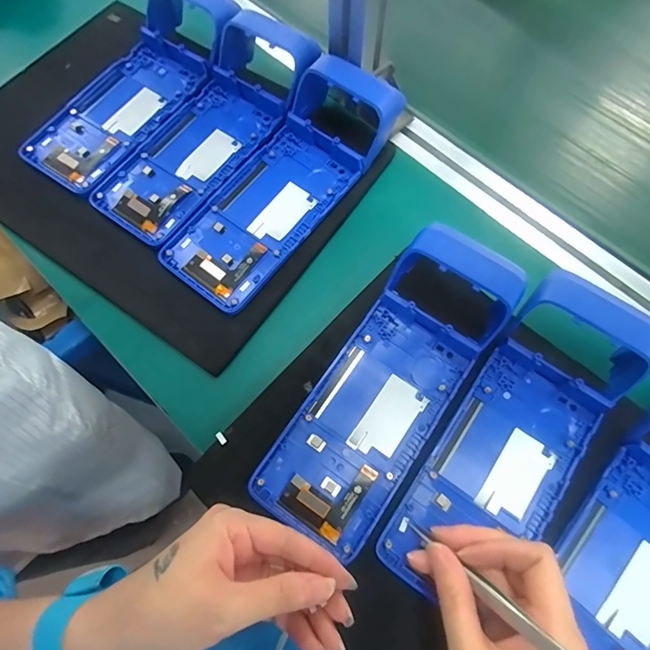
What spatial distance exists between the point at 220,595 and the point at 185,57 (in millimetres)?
440

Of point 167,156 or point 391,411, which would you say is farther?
point 167,156

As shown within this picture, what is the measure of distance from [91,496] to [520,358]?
1.236 feet

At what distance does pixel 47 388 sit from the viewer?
28.1cm

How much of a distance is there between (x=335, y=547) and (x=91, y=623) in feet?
0.437

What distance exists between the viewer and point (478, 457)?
286 mm

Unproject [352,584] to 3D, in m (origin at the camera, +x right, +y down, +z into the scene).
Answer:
(0.015, 0.144, 0.241)

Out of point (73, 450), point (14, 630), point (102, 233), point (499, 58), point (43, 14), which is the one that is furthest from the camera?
point (499, 58)

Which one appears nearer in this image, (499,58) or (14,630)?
(14,630)

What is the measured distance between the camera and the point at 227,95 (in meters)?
0.396

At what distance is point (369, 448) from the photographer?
0.945 feet

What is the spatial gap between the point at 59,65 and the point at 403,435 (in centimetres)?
47.2

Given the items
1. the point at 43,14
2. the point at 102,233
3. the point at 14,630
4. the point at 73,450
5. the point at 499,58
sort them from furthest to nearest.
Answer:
the point at 499,58 → the point at 43,14 → the point at 102,233 → the point at 73,450 → the point at 14,630

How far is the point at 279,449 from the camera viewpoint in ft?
0.939

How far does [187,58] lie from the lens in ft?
1.352

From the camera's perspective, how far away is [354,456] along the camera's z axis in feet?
0.942

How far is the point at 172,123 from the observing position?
38.8cm

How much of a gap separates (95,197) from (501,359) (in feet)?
1.120

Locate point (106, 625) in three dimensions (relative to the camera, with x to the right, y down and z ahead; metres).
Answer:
(-0.105, 0.145, 0.209)

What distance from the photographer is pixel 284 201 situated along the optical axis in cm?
35.5

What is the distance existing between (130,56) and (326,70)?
20.2 cm

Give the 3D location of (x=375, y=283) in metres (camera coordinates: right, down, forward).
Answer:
(0.039, -0.032, 0.339)
